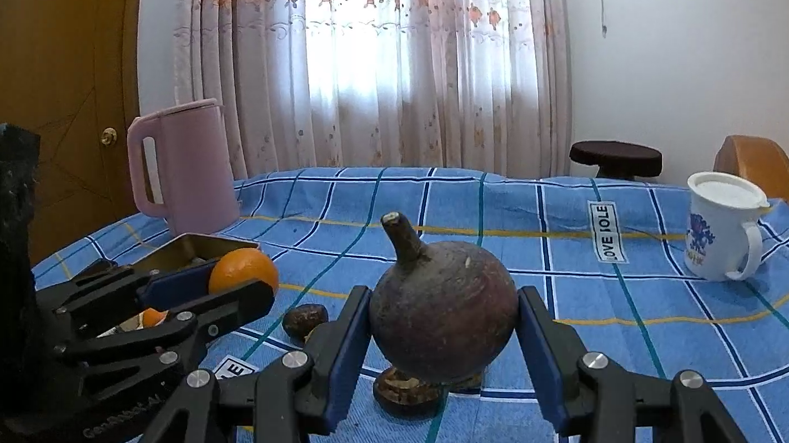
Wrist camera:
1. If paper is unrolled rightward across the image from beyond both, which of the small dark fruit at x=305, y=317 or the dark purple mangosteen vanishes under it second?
The dark purple mangosteen
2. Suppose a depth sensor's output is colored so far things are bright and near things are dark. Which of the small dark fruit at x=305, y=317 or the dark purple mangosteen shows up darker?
The dark purple mangosteen
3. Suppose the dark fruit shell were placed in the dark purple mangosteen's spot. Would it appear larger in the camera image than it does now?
Yes
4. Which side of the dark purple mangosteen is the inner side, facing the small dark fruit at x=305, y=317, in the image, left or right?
Left
